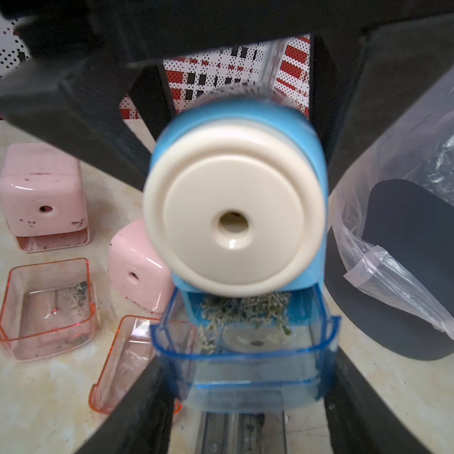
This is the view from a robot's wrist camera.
How much should the hand move up or down, in its own frame, to line up with the blue sharpener in cm? Positive means down. -6
I need to line up with the pink sharpeners. How far sideways in cm? Use signs: + is left. 16
What is the forward (approach-axis) distance from the jaw tips to the pink sharpeners in cm? 12
